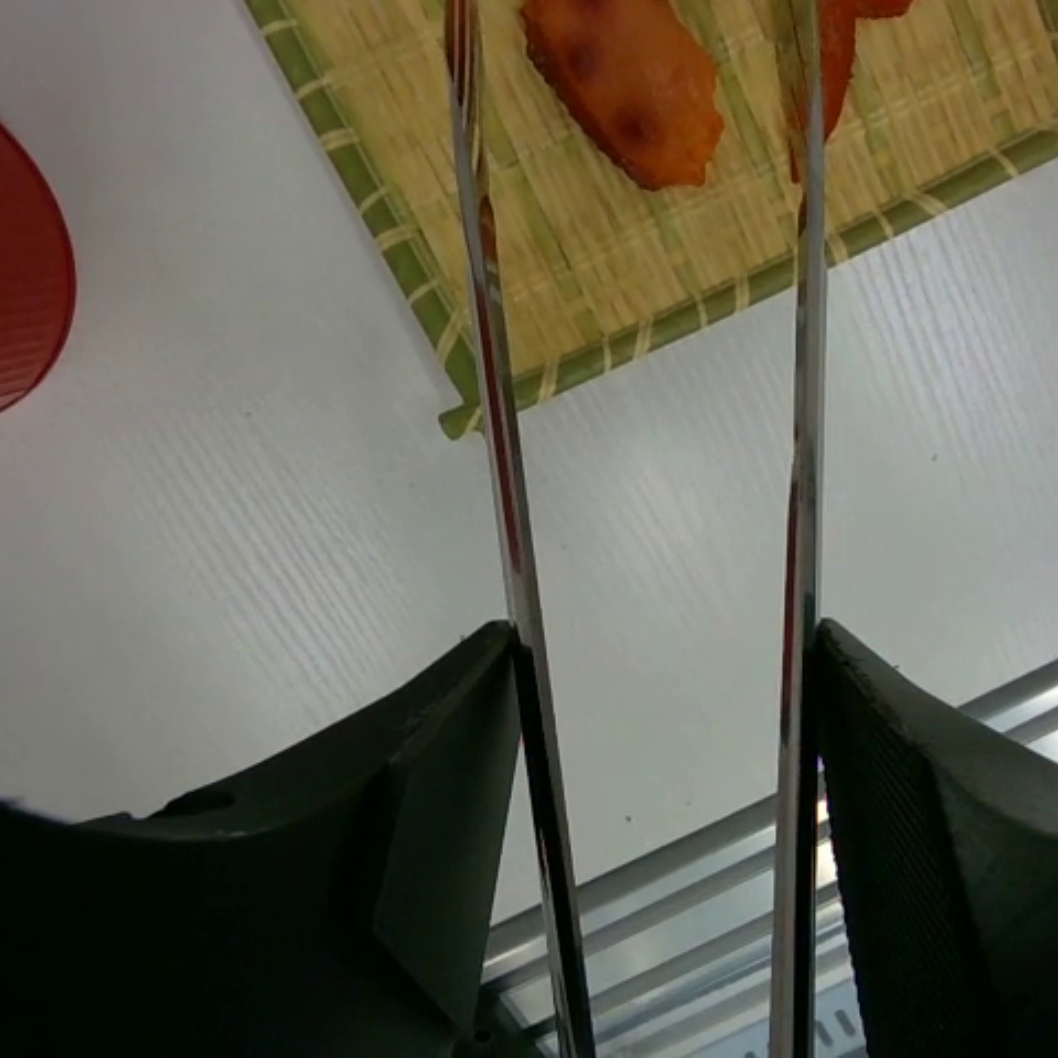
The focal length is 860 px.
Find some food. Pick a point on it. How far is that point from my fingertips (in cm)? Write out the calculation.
Where the fingertips would meet: pixel (660, 641), depth ≈ 14.9 cm
Food: pixel (627, 67), depth ≈ 22.9 cm
Forward = object depth - fingertip depth = 22.9 - 14.9 = 8.0 cm
Right of the fingertips ≈ -0.8 cm
Down from the fingertips ≈ -14.3 cm
Total distance = √(forward² + right² + down²) = √(8.0² + (-0.8)² + (-14.3)²) = 16.4 cm
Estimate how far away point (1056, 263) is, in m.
0.281
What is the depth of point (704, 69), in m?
0.233
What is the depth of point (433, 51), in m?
0.239
